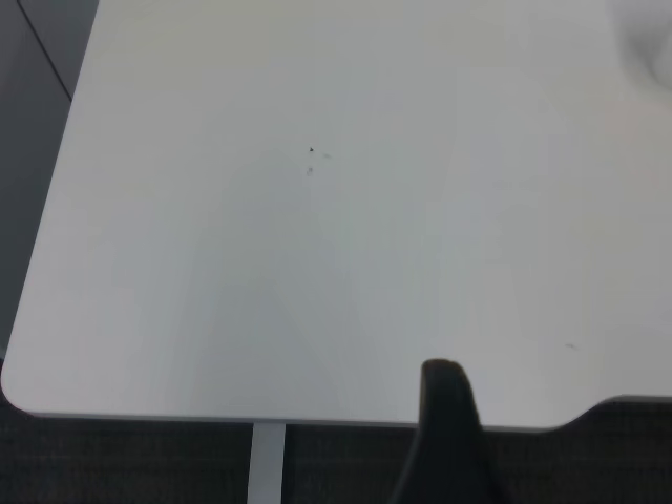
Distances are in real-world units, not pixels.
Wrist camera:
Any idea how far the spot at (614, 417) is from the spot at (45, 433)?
1.12 meters
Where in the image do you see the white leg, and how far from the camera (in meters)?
(268, 463), 1.23 meters
